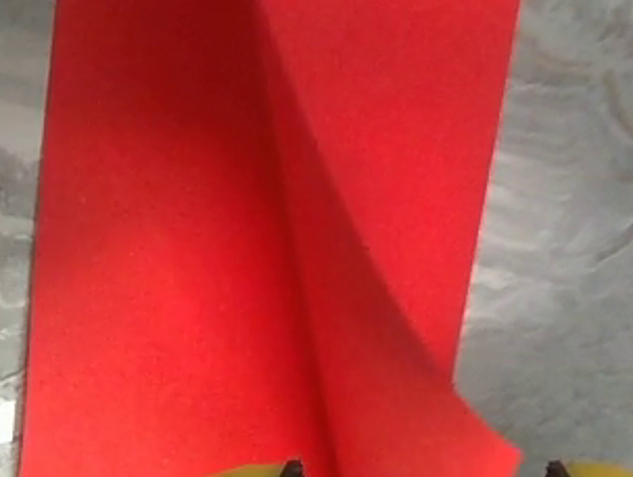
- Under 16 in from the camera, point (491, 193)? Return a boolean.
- True
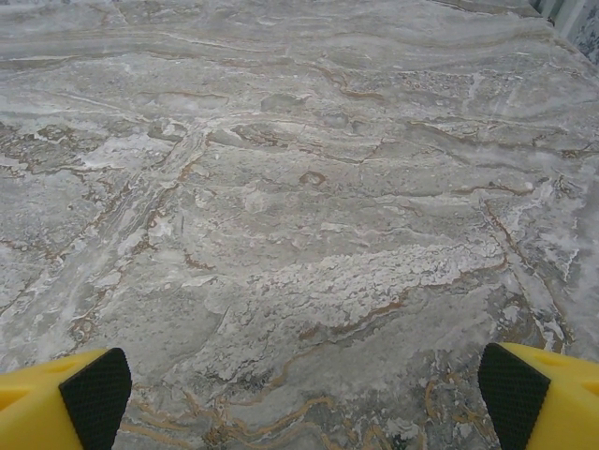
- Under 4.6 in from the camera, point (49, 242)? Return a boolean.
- False
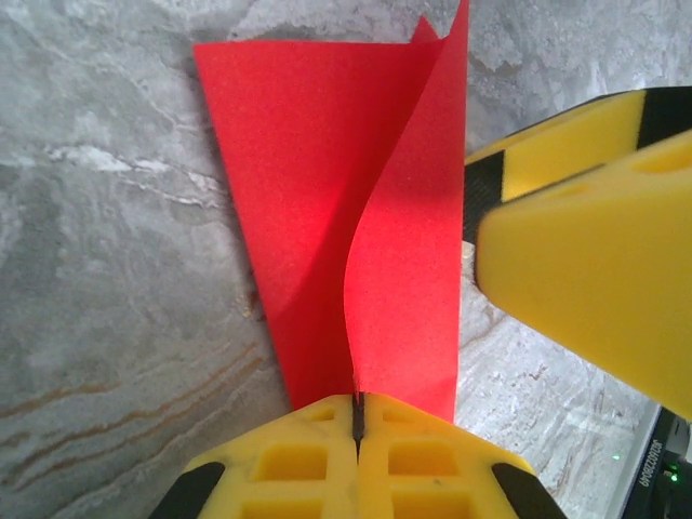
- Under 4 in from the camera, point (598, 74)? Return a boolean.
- False
